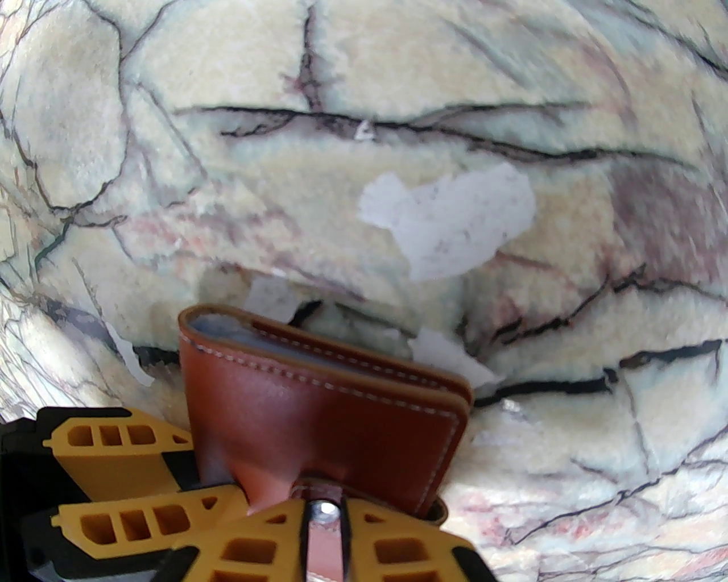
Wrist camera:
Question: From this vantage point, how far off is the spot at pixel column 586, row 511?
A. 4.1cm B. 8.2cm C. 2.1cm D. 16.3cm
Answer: B

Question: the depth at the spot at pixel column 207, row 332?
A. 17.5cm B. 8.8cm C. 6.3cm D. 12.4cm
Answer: B

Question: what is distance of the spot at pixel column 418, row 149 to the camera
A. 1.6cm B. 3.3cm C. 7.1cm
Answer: C

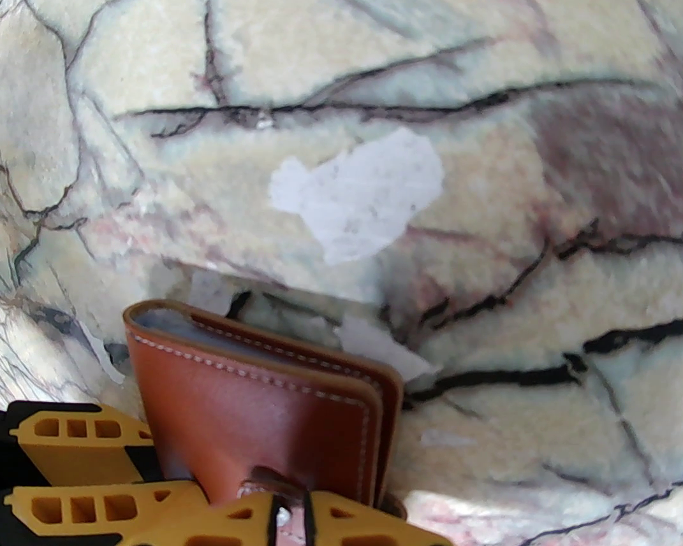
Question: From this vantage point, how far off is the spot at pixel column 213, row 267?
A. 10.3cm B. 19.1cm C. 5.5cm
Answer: A

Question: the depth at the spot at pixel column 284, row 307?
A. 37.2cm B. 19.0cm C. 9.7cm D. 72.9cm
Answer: C

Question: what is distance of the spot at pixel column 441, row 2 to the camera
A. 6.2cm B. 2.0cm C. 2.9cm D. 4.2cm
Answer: A

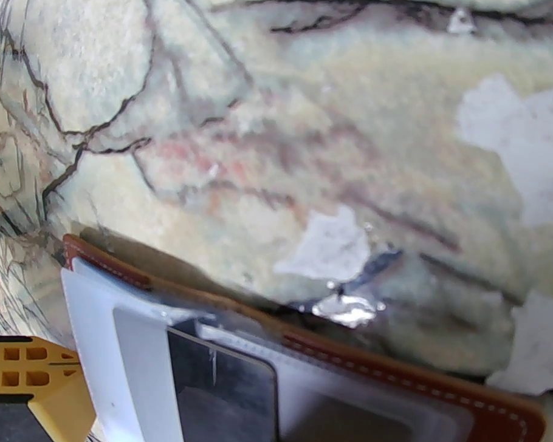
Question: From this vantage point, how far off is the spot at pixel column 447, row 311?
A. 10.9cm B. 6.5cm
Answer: B

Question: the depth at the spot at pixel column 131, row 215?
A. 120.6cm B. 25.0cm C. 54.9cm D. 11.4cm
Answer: D

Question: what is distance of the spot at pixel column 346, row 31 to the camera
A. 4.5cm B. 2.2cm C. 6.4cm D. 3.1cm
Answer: C

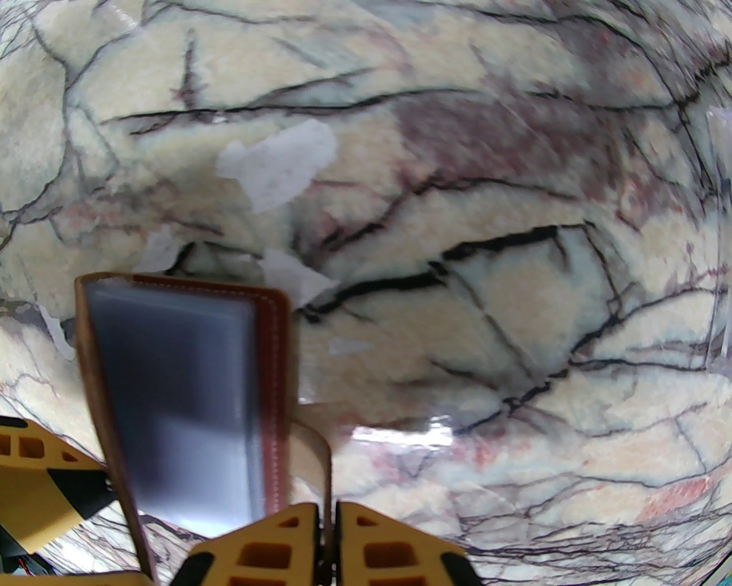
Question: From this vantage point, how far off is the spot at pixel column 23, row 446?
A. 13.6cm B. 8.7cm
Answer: B

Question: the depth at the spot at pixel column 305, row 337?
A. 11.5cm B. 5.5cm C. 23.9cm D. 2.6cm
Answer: A

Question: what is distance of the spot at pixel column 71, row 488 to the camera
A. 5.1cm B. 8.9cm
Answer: B

